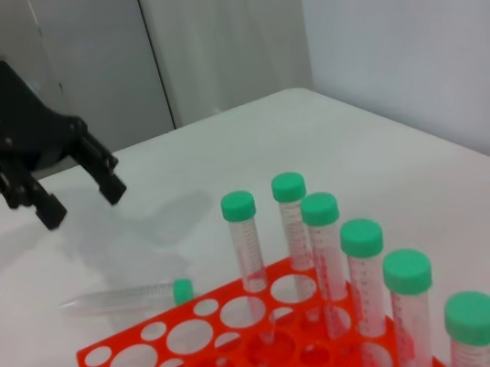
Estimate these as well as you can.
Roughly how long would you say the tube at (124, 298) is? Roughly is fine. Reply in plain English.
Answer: Around 12 cm, longest side.
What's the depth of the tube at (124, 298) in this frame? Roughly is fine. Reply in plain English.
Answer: Its depth is about 48 cm.
